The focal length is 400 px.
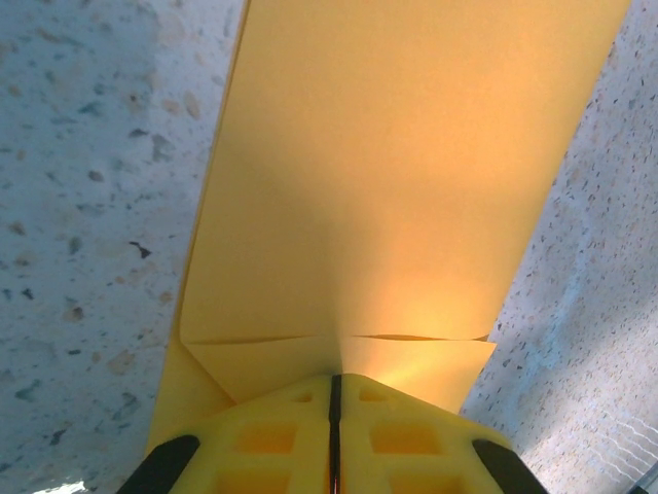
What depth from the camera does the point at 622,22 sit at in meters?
0.110

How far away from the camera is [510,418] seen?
0.160 meters

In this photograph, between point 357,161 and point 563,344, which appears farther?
point 563,344

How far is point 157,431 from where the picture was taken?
0.233 ft

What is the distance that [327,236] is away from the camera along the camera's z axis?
78 mm

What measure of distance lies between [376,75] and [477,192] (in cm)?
4.2

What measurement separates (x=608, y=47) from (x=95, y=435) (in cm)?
15.1

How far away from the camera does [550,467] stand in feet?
0.707

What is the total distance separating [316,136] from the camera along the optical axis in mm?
69

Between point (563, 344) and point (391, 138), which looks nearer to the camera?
point (391, 138)

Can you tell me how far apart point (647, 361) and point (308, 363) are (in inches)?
10.90

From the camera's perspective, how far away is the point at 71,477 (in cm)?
6.5

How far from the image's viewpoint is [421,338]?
0.106 metres

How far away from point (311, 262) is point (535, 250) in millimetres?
83

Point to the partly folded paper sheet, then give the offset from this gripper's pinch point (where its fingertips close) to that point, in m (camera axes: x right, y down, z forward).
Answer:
(391, 185), offset (0.012, -0.047, -0.011)

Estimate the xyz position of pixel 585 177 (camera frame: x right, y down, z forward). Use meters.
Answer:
(0.083, -0.022, 0.128)

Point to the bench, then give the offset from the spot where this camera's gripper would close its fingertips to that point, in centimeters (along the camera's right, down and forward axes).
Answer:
(82,206), offset (-3.4, -4.0, -4.0)

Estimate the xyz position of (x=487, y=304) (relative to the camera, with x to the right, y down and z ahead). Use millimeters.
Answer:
(47, 17, 119)

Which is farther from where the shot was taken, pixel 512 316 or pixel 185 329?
pixel 512 316
